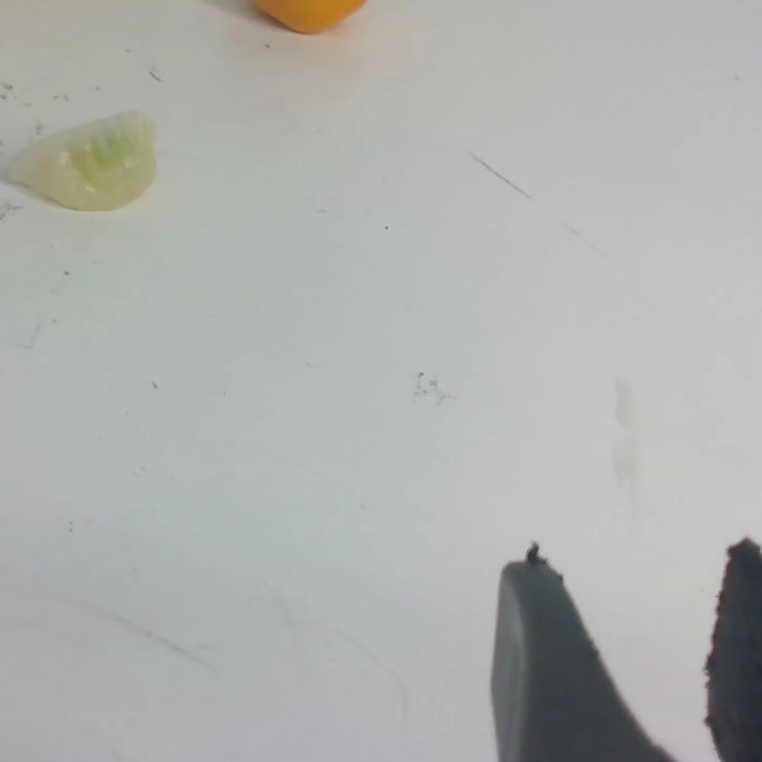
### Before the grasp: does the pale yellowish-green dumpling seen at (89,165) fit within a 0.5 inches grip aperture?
no

